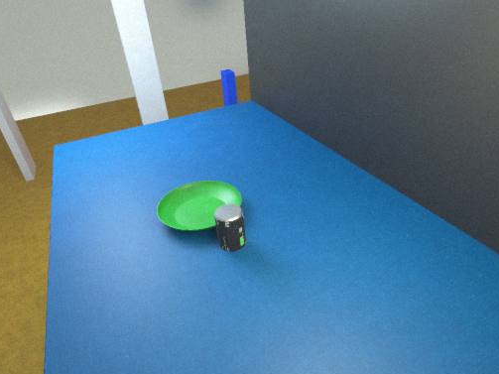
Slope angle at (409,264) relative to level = 0°
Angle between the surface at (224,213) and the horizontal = 1°
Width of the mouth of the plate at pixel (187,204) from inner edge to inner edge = 25.7 cm
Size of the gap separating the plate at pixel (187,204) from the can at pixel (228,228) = 2.0 cm
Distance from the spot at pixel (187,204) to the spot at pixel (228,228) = 29.0 cm
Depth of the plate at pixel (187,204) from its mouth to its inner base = 3.3 cm
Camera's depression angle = 32°
